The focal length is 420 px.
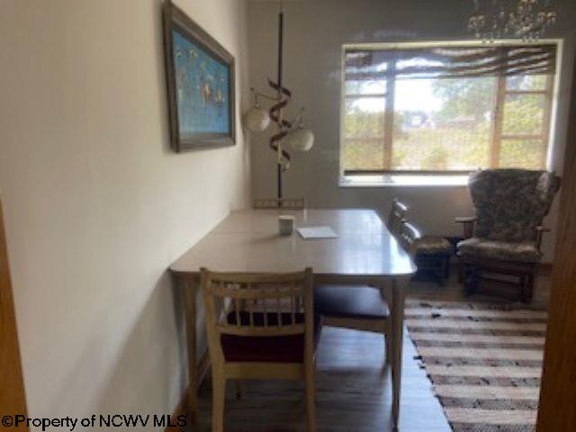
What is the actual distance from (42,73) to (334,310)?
1574 millimetres

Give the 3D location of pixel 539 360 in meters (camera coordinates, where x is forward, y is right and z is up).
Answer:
(2.49, 1.48, -0.85)

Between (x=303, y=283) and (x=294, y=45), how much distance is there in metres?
2.99

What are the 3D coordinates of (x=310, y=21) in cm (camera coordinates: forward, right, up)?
(388, 21, 178)

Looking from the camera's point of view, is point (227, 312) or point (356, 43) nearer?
point (227, 312)

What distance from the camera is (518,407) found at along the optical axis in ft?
6.84

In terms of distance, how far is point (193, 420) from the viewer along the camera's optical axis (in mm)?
1996

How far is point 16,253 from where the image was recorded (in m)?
0.95

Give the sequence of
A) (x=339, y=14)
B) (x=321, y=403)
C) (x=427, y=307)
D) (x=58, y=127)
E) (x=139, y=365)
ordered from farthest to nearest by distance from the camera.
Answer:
(x=339, y=14), (x=427, y=307), (x=321, y=403), (x=139, y=365), (x=58, y=127)

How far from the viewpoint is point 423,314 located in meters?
3.13

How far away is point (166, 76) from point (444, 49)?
308 centimetres

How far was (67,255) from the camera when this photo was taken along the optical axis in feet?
3.74

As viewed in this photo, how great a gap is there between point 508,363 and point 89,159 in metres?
2.46

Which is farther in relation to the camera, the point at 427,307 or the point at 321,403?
the point at 427,307

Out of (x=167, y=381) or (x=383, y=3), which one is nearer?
(x=167, y=381)

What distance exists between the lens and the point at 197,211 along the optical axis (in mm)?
2377

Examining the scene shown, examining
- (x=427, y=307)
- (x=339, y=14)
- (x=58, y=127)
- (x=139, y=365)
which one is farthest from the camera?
(x=339, y=14)

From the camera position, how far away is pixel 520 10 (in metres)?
2.63

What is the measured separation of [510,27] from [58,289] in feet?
10.0

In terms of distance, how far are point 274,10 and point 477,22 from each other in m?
1.89

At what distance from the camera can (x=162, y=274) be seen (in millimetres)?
1826

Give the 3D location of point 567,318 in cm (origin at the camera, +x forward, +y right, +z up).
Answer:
(61, 40, -15)

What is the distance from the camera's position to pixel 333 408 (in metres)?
2.08
